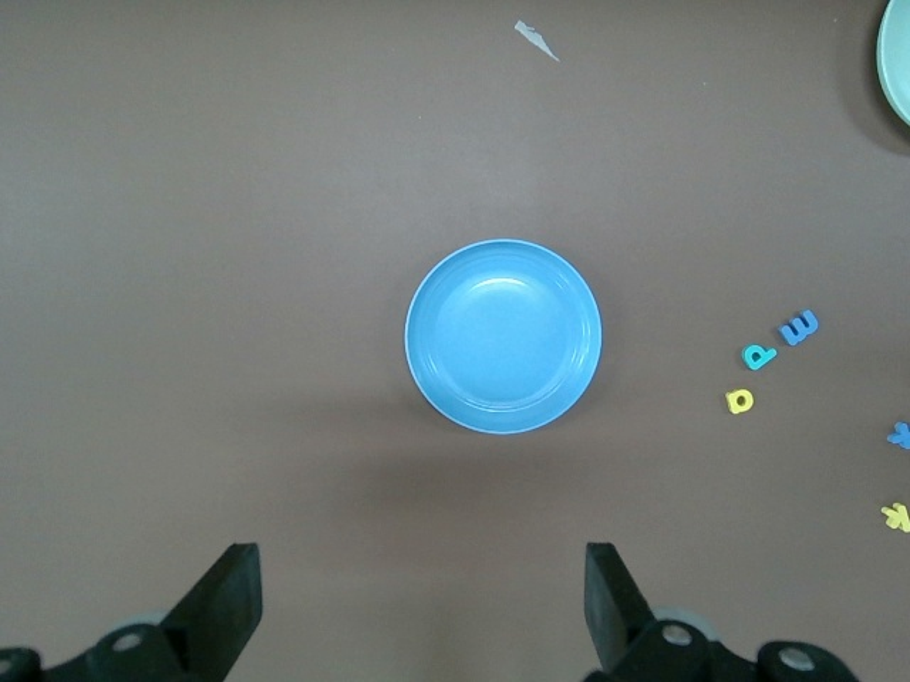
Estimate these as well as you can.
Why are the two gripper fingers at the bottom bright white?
They're black, not white.

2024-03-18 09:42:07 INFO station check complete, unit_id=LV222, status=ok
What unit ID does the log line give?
The unit ID in the log line is LV222.

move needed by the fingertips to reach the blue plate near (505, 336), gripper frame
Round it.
6 cm to the right, 4 cm up, 41 cm forward

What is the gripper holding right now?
The gripper isn't holding anything.

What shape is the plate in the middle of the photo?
Round, like a circle

